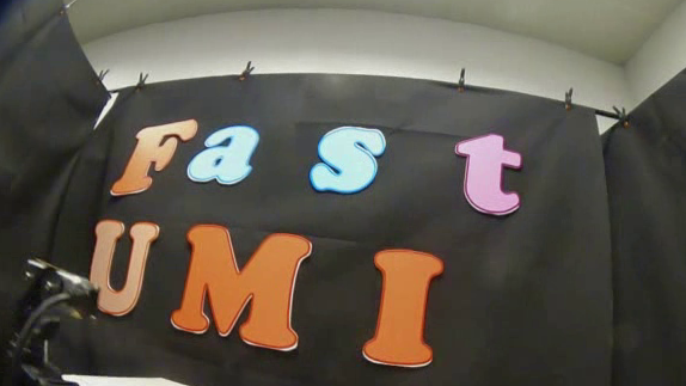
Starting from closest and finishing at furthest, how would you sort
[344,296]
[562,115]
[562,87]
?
[344,296], [562,115], [562,87]

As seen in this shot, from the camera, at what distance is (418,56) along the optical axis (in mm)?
1906

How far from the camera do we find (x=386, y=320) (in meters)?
0.754

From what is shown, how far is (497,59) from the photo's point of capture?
6.157 feet

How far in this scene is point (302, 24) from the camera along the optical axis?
2073mm

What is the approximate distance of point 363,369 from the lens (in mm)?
709

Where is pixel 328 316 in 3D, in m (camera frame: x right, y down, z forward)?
(-0.041, 0.289, 0.777)

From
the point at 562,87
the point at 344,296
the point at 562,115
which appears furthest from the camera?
the point at 562,87

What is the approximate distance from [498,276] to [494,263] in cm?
3.6

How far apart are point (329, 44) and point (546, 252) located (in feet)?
5.644

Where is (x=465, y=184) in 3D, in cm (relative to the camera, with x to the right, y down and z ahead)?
(29.4, -2.7, 89.5)

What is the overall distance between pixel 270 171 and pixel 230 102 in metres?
0.359

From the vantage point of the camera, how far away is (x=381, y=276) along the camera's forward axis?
80.6cm

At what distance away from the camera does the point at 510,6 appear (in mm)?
1873

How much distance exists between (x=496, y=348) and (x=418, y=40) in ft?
6.163

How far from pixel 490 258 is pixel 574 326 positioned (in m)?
0.266

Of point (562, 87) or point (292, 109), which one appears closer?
point (292, 109)

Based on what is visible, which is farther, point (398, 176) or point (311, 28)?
point (311, 28)

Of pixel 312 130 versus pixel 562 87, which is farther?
pixel 562 87

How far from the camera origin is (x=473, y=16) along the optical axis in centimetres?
205.8

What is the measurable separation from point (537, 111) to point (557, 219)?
41.6 cm

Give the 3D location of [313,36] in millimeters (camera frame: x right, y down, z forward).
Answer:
(-237, -1005, 2020)

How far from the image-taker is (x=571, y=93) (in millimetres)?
1067
